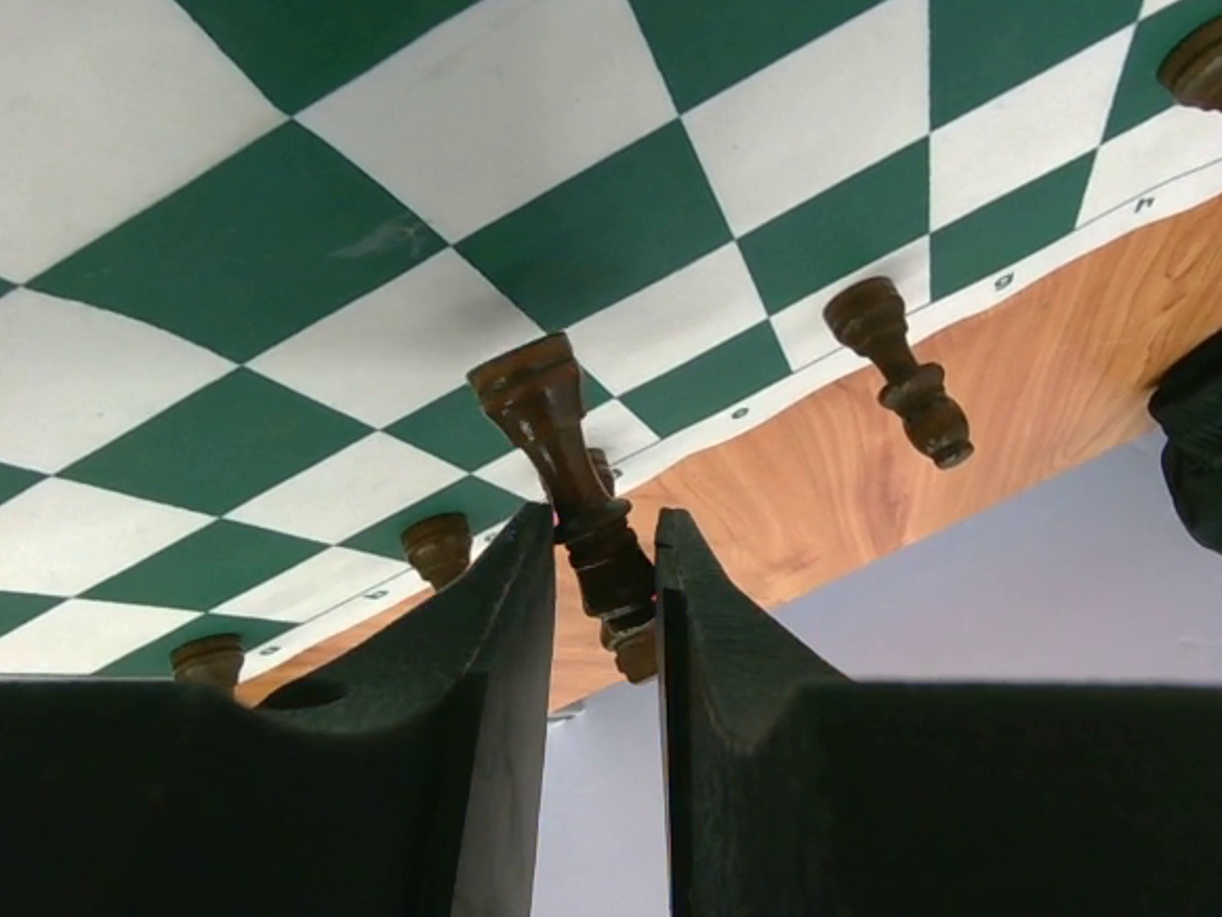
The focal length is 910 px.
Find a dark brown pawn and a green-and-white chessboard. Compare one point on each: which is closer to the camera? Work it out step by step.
Dark brown pawn: at (865, 312), depth ≈ 19.3 cm
Green-and-white chessboard: at (209, 165), depth ≈ 9.9 cm
Comparison: 9.9 < 19.3
Closer: green-and-white chessboard
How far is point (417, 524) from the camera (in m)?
0.217
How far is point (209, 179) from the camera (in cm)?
10.1
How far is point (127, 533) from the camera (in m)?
0.166
